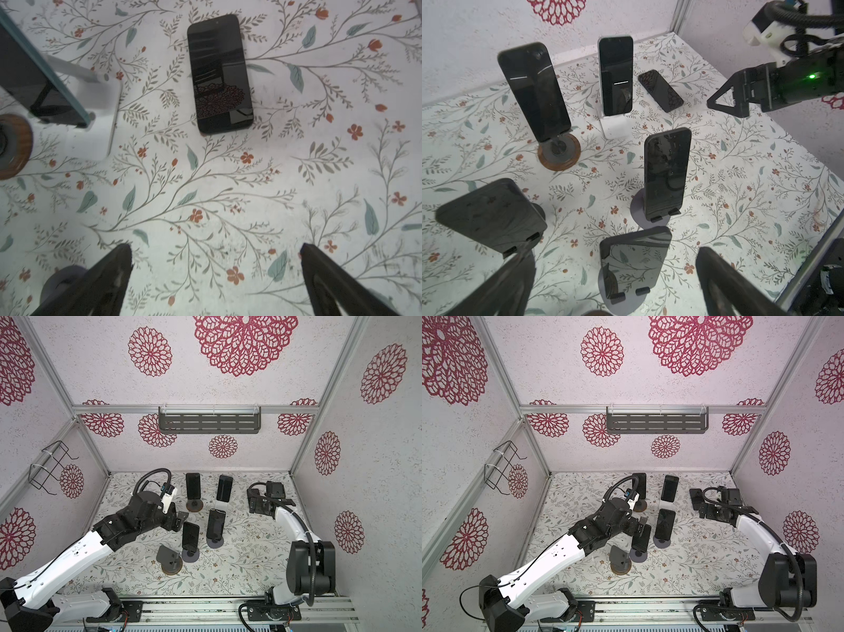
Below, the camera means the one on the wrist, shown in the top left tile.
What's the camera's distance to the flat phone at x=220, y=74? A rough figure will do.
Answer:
Around 230 mm
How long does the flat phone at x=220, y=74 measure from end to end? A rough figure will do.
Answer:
Around 151 mm
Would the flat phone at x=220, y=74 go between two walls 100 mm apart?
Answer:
Yes
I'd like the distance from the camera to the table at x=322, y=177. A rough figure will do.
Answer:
Around 203 mm
